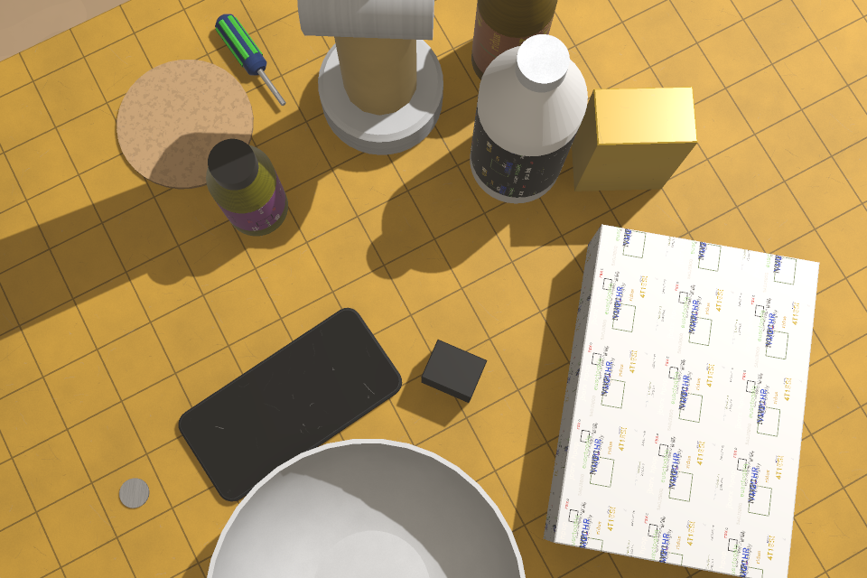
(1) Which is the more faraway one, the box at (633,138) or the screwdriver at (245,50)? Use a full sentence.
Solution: Comparing the box at (633,138) with the screwdriver at (245,50), the object at greater depth is the screwdriver.
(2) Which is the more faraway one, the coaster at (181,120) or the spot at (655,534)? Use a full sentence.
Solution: Comparing the coaster at (181,120) with the spot at (655,534), the object at greater depth is the coaster at (181,120).
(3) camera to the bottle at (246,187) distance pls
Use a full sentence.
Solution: From the viewpoint of this photo, the bottle at (246,187) is 636 mm away.
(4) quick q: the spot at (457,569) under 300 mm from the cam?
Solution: No
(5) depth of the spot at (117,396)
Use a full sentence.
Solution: The camera sees the spot at (117,396) at a depth of 694 mm.
